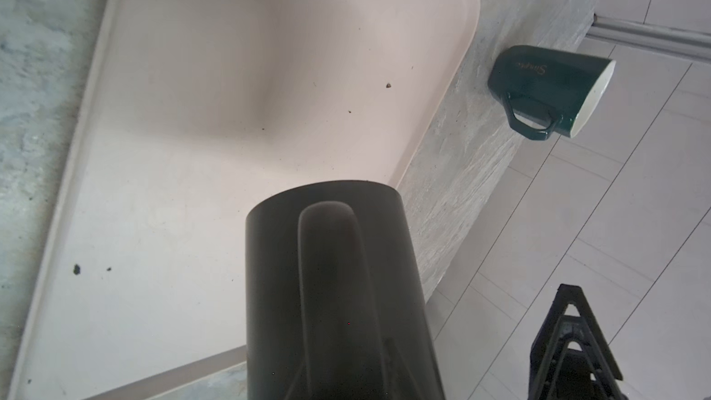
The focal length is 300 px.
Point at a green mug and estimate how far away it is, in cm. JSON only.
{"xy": [546, 85], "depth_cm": 34.7}
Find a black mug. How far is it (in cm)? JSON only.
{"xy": [343, 371], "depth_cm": 6.7}
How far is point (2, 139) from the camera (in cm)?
12.5
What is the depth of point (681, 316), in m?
0.535
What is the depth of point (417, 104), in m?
0.312
